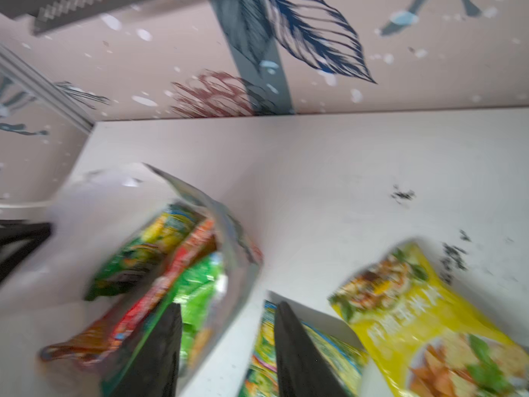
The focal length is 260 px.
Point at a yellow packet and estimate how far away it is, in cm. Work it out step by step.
Pixel: (442, 354)
Edge pixels: (388, 382), (468, 302)
Span in the image = sqrt((468 - 388)^2 + (382 - 302)^2) = 113 px
Real span: about 11.5 cm
Depth = focal length * real span / span in the image = 260 * 11.5 / 113 = 26.5 cm
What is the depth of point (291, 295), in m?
0.371
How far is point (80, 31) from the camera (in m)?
0.504
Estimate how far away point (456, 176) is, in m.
0.355
